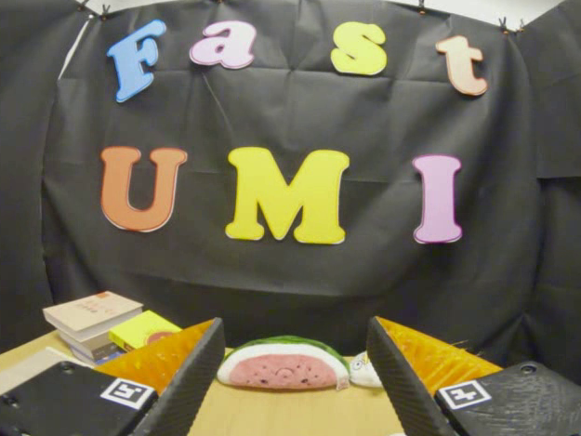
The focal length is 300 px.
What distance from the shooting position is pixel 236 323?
2.837 feet

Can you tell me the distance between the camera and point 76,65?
0.833 meters

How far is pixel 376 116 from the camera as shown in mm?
833

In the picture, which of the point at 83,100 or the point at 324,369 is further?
the point at 83,100

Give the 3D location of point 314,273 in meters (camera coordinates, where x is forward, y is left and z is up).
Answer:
(0.854, -0.068, -0.186)

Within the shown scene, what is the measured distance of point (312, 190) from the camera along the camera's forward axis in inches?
33.56

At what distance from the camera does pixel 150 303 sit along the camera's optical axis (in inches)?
34.64

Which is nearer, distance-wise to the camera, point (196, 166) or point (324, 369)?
point (324, 369)

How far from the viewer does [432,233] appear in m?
0.831

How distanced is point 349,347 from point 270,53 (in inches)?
43.95

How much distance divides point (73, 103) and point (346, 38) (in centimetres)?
106.3

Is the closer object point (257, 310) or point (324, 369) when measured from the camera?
point (324, 369)

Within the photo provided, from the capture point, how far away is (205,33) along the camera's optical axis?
84.0 centimetres

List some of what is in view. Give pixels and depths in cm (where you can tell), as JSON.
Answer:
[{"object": "wooden tabletop", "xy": [252, 434]}, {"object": "yellow box", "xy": [142, 330], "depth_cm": 63.1}, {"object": "watermelon-slice toy", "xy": [283, 364], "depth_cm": 56.7}]

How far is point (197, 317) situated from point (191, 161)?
22.12 inches

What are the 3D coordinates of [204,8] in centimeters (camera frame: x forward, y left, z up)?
(83.2, 35.2, 89.7)

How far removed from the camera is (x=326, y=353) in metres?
0.593

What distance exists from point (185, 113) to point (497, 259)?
1173 mm
